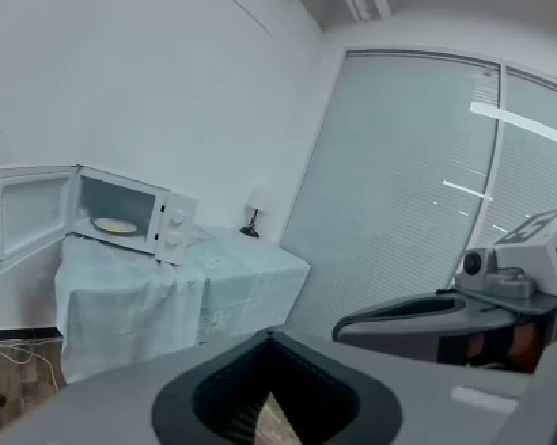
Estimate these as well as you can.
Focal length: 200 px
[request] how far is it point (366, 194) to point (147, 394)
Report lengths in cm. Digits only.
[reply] 123.5
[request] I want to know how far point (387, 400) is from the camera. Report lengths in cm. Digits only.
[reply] 4.5
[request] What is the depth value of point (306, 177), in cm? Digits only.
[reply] 142.2
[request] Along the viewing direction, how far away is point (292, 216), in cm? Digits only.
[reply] 144.9
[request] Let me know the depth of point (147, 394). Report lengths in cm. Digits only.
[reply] 4.5
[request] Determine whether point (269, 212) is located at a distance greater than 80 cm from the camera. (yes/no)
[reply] Yes.
